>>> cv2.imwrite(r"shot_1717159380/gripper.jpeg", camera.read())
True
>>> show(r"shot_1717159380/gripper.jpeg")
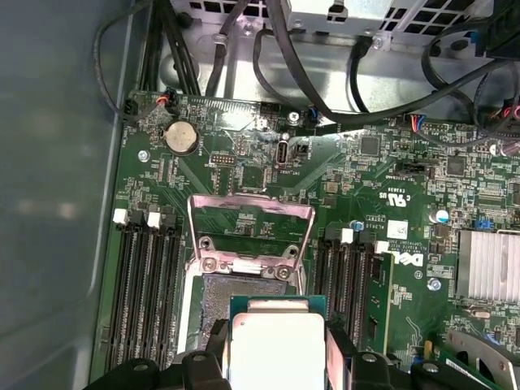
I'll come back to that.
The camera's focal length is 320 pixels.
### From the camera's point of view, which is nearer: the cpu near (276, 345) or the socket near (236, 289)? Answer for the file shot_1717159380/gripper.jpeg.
The cpu sits closer.

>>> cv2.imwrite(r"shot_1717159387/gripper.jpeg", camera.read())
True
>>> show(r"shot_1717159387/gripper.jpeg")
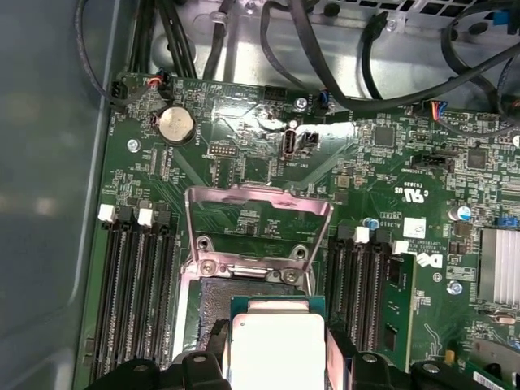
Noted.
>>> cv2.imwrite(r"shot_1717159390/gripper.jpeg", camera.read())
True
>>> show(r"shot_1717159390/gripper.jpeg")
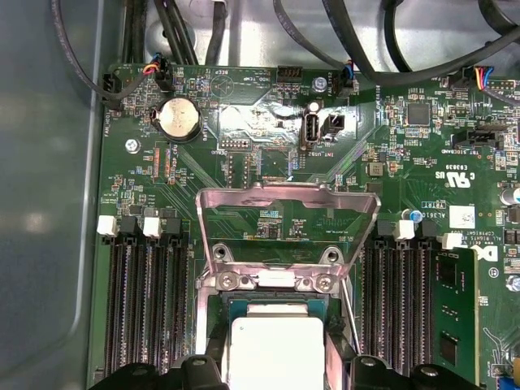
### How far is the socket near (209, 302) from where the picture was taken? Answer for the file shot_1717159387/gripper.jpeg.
Roughly 18.0 cm from the viewpoint.

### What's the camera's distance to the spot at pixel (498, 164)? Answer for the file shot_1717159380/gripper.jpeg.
That's 21.2 cm.

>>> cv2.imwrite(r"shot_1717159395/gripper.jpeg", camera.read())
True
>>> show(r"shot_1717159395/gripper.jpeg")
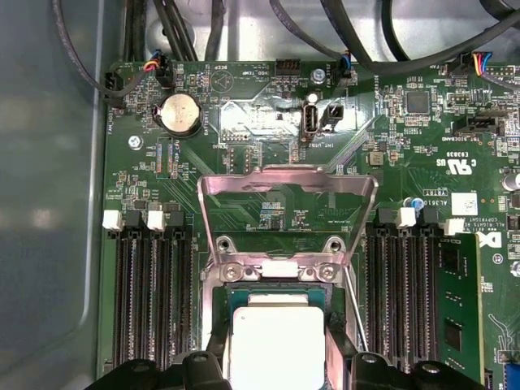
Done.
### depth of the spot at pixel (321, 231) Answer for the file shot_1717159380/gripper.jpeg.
Close to 20.7 cm.

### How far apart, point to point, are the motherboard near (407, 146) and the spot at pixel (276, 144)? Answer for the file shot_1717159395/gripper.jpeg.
About 6.8 cm, straight-line.

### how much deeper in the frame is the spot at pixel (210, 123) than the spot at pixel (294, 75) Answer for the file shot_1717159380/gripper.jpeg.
Looks like 5.0 cm.

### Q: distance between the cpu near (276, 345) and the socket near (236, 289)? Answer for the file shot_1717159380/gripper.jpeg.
That's roughly 6.1 cm.

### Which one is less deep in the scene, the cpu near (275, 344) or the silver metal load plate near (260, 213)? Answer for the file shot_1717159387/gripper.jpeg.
the cpu

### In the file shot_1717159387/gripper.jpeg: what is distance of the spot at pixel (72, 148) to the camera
It's 15.7 cm away.

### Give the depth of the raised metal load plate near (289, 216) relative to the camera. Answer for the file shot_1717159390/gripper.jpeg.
Maybe 16.2 cm.

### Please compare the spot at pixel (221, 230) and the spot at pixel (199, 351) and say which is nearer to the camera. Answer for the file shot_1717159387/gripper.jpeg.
The spot at pixel (199, 351) is closer.

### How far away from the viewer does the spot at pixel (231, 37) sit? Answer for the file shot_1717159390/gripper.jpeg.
Depth: 18.4 cm.

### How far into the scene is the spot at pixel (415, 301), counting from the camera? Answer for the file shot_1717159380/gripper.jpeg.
The camera is 20.5 cm from the spot at pixel (415, 301).

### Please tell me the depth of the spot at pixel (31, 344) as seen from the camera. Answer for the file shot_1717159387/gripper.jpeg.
14.1 cm from the camera.

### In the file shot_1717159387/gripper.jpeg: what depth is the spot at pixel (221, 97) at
I'd say 19.1 cm.

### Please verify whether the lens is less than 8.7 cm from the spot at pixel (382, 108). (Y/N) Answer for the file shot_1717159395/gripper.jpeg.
N

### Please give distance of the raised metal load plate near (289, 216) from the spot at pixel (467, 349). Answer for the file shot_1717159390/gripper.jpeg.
About 9.3 cm apart.

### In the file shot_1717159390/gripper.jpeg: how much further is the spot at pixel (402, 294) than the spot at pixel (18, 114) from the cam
About 4.8 cm.

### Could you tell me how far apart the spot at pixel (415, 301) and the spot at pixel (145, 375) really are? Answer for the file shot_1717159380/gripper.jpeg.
Best guess: 17.4 cm.

